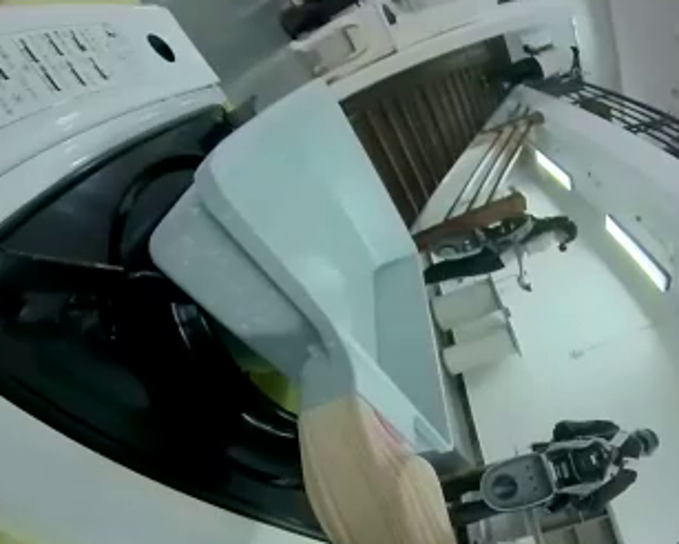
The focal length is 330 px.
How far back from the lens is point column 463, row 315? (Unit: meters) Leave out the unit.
3.418
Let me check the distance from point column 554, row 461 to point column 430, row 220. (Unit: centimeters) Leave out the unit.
277.1
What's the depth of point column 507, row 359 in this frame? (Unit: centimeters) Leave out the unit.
300.7
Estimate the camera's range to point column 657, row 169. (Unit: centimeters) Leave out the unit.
223.5
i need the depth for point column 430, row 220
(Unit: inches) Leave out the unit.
144.6
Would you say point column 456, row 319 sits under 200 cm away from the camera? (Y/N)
N
